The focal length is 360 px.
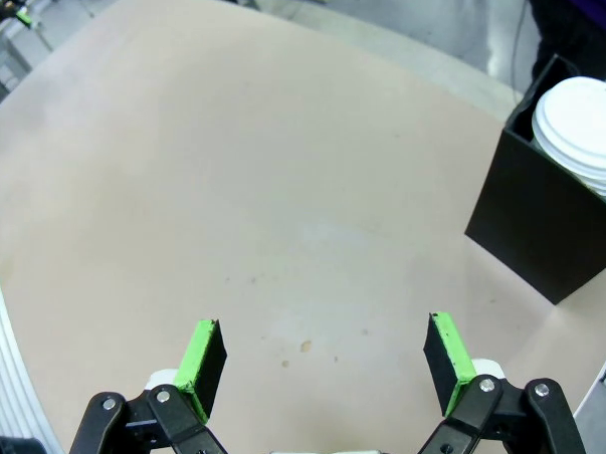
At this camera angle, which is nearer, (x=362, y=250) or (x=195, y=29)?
(x=362, y=250)

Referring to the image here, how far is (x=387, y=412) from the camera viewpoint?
0.850 feet

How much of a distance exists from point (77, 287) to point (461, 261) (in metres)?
0.415

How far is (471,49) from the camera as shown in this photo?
155.4 centimetres

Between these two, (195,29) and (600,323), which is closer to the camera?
(600,323)

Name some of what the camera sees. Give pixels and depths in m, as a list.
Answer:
- black box [540,214]: 0.211 m
- table [234,184]: 0.389 m

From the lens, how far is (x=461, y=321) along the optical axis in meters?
0.278

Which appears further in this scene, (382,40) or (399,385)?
(382,40)

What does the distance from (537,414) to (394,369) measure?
213mm

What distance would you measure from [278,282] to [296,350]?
64 mm

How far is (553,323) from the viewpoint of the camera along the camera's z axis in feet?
0.841

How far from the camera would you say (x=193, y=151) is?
42.5 centimetres

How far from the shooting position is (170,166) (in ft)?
1.385

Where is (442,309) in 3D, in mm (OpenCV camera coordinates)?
(117, 69, 286)

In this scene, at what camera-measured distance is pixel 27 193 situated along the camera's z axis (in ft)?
1.572

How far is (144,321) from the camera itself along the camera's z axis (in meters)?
0.336

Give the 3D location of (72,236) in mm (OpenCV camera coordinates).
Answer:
(-298, 11, 410)

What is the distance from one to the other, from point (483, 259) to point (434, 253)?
0.150ft
